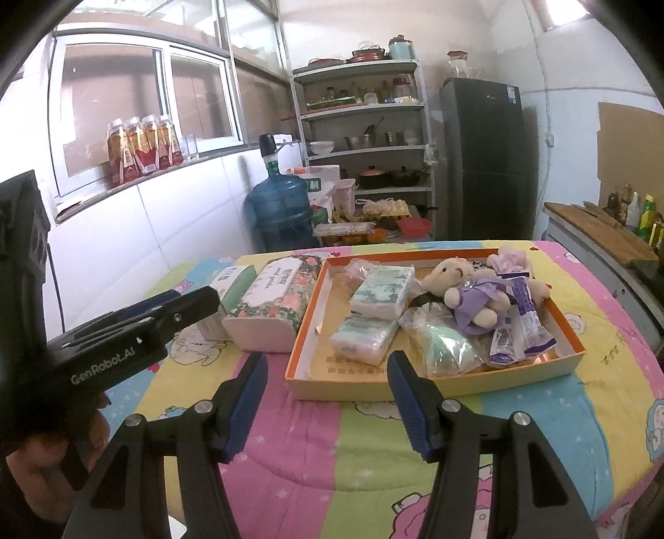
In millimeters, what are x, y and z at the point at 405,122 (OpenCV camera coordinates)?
(653, -1434, 1767)

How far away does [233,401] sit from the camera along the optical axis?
80 mm

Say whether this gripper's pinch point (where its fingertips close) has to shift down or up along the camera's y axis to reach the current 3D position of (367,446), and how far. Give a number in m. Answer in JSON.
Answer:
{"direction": "down", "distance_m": 0.088}

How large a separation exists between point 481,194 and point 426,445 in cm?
198.9

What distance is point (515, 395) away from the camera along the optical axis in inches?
6.79

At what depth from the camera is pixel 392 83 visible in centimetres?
157.7

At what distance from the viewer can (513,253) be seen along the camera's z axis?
267mm

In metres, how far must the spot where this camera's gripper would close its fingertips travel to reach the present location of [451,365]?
0.109

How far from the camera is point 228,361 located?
28.0 centimetres

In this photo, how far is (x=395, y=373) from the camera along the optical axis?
0.104 m

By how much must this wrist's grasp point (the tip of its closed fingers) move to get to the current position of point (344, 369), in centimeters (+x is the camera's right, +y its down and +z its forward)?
(1.4, 4.2, 11.4)

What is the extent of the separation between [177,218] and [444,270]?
723 millimetres

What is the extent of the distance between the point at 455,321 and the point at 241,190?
1.023 m

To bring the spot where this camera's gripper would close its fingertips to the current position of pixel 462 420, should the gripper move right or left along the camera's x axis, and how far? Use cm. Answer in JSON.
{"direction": "right", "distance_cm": 4.2}

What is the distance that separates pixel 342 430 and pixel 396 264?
25.8cm

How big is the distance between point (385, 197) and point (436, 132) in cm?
78.5

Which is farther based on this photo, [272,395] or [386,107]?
[386,107]

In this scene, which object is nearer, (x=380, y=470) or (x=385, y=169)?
(x=380, y=470)

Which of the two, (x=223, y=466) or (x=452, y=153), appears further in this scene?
(x=452, y=153)

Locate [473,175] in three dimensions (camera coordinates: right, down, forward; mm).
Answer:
(1039, -826, 1485)

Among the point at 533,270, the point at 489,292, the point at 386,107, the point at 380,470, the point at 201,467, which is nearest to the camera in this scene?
the point at 201,467

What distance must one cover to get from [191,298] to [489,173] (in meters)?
1.998

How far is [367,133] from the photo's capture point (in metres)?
1.852

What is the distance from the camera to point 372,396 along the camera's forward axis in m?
0.202

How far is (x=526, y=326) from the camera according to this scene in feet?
0.616

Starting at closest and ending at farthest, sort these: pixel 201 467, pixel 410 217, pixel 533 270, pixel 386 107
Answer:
pixel 201 467 < pixel 533 270 < pixel 410 217 < pixel 386 107

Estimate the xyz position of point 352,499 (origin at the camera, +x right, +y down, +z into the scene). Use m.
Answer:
(0.017, 0.152, 0.137)
